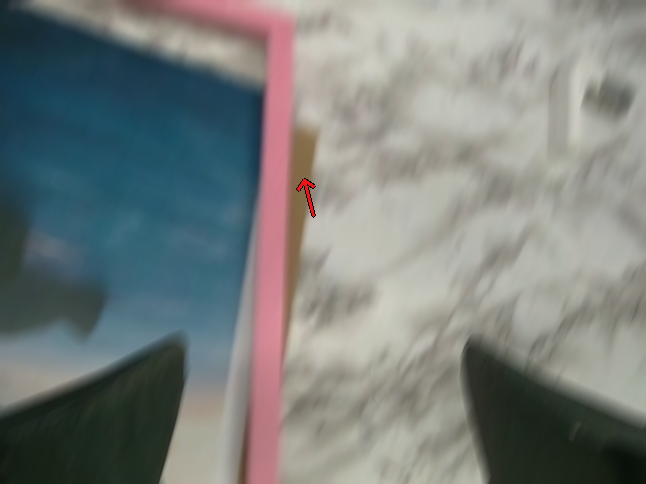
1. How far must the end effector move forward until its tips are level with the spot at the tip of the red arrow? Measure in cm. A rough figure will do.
about 23 centimeters
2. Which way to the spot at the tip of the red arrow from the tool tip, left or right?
left
